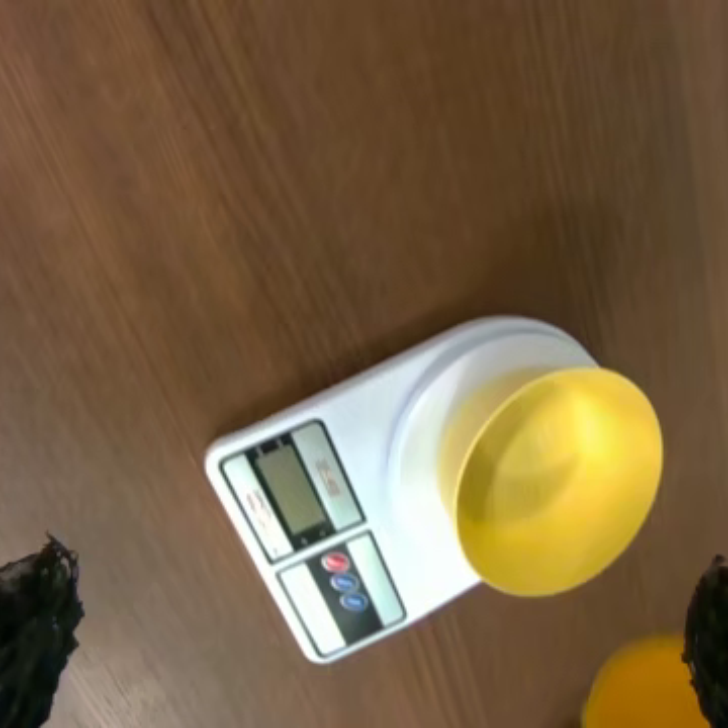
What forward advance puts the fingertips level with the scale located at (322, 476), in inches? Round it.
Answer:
About 8 inches along the axis.
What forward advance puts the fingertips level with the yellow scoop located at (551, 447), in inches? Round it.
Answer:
About 9 inches along the axis.
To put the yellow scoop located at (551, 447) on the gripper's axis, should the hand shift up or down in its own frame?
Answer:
You'd move down.
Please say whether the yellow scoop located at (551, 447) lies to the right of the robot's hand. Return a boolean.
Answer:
True
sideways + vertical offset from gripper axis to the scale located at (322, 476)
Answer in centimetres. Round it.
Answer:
You'd move 4 centimetres to the left and 13 centimetres down.
